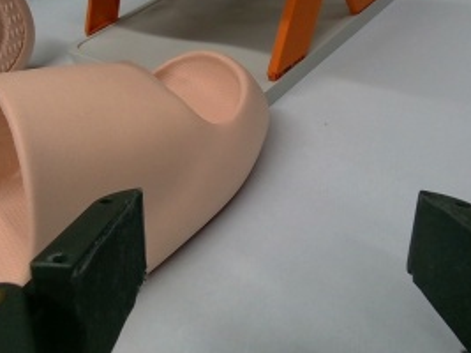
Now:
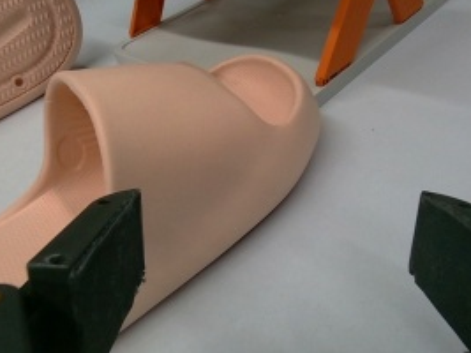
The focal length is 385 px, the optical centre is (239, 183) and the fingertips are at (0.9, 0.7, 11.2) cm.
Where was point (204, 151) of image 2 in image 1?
[137, 154]
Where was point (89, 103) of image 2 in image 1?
[7, 108]
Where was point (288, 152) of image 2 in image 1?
[232, 151]
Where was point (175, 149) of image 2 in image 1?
[105, 153]
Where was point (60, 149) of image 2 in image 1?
out of view
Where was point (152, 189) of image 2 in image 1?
[79, 196]
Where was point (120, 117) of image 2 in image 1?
[43, 122]
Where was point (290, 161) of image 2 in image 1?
[234, 160]
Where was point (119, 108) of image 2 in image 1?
[41, 112]
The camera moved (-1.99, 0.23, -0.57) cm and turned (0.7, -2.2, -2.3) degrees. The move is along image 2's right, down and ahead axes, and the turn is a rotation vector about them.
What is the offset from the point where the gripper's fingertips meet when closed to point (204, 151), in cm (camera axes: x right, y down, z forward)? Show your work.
Same point in image 1: (137, 154)
Lens distortion: small
With the camera's turn undone = (137, 154) rotated by (-0.7, 2.2, 2.3) degrees = (154, 155)
Disparity in x = 154 - 204 = -50 px
Pixels from centre = 154 - 239 = -85 px
Depth = (focal length * move right - pixels from centre * move ahead) / disparity = (385 * (-1.99) - (-85) * (-0.57)) / (-50) = (-766.15 - 48.45) / (-50) = -814.6 / (-50) = 16.3 cm
Right of the camera = (x - centre x) * depth / focal length = (204 - 239) * 16.3 / 385 = -1.5 cm
Down from the camera = (y - centre y) * depth / focal length = (151 - 183) * 16.3 / 385 = -1.4 cm
From the fingertips = (right, down, depth) - fingertips = (-1.5, -1.4, 16.3) - (0.9, 0.7, 11.2) = (-2.4, -2.1, 5.1) cm
If I closed now, would that point be between the fingertips? no
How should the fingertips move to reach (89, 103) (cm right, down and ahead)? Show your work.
Same point in image 1: (7, 108)
Lens distortion: small
With the camera's turn undone = (7, 108) rotated by (-0.7, 2.2, 2.3) degrees = (30, 106)
Disparity in x = 30 - 89 = -59 px
Pixels from centre = 30 - 239 = -209 px
Depth = (focal length * move right - pixels from centre * move ahead) / disparity = (385 * (-1.99) - (-209) * (-0.57)) / (-59) = (-766.15 - 119.13) / (-59) = -885.28 / (-59) = 15.0 cm
Right of the camera = (x - centre x) * depth / focal length = (89 - 239) * 15.0 / 385 = -5.8 cm
Down from the camera = (y - centre y) * depth / focal length = (103 - 183) * 15.0 / 385 = -3.1 cm
From the fingertips = (right, down, depth) - fingertips = (-5.8, -3.1, 15.0) - (0.9, 0.7, 11.2) = (-6.7, -3.8, 3.8) cm
If I closed now, would that point be between the fingertips? no
